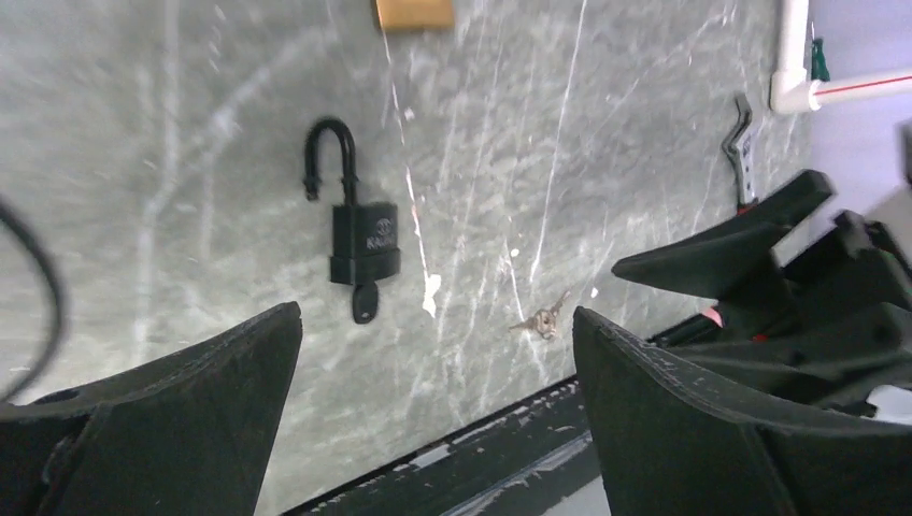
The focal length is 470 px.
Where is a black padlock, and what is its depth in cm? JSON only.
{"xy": [366, 223], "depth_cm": 29.3}
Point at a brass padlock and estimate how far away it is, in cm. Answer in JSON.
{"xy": [413, 20], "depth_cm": 30.9}
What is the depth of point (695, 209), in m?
0.51
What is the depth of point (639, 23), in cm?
43.5
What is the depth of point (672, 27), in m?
0.46
